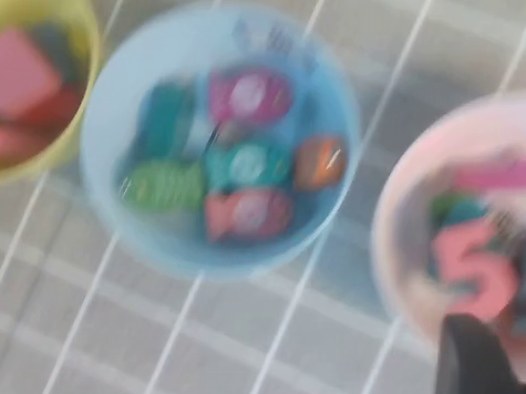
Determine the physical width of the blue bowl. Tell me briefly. The physical width of the blue bowl comes out to 4.7 in.
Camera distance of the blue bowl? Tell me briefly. Looking through the camera, the blue bowl is about 12.1 in away.
